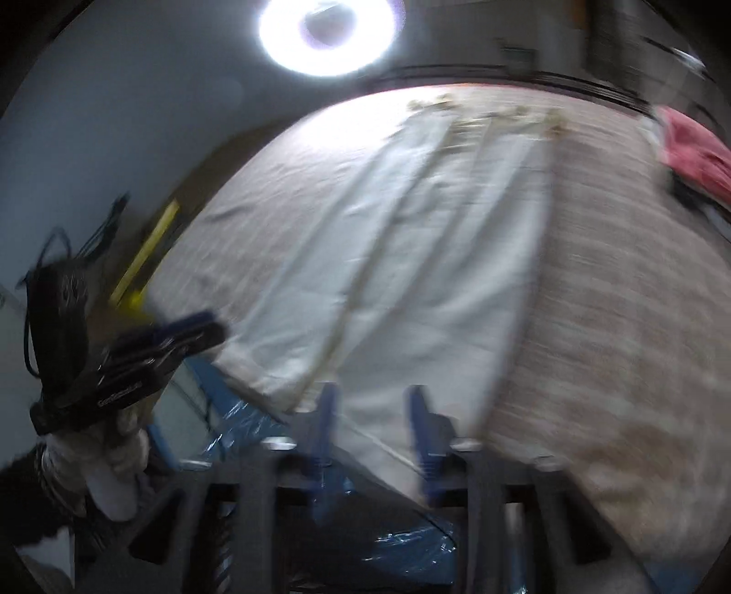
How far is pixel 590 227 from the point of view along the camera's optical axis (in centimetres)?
16.3

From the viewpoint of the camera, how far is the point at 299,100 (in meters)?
1.555

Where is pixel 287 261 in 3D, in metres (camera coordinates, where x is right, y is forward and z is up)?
(-0.074, 0.248, 0.052)

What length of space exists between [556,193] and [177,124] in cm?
268.0

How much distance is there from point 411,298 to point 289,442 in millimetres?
129

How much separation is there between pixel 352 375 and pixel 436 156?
243mm

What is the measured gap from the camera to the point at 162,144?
1509 mm

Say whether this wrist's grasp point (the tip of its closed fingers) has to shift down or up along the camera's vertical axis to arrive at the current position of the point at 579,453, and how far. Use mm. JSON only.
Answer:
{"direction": "down", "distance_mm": 34}

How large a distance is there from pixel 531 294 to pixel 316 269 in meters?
0.163

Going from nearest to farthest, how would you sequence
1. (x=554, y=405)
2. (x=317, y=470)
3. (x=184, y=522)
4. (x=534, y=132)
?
(x=184, y=522), (x=317, y=470), (x=554, y=405), (x=534, y=132)

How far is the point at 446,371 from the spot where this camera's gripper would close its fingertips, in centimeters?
4.8

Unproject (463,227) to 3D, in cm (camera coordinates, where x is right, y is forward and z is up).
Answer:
(7.3, 19.9, 6.9)

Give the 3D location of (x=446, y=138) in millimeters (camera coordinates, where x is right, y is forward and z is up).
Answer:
(94, 281, 216)

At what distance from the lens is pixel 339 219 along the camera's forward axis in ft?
0.834

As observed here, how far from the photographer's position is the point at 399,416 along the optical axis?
0.146m

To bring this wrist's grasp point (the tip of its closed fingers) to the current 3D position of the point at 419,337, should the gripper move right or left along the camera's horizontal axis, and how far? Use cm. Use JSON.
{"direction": "right", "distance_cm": 2.9}

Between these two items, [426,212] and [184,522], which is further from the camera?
[426,212]

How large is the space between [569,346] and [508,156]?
21.4cm

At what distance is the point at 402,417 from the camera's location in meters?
0.145

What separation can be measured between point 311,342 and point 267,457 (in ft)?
0.407

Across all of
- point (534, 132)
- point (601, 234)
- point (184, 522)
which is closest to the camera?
point (184, 522)

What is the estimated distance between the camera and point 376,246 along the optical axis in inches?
8.61

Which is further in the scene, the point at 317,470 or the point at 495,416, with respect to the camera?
the point at 495,416

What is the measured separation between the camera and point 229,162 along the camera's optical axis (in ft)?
5.246

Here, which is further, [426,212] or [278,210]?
[278,210]

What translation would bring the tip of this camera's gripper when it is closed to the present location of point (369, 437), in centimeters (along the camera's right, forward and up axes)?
(0.0, 1.4, -2.8)

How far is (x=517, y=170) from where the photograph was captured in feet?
0.708
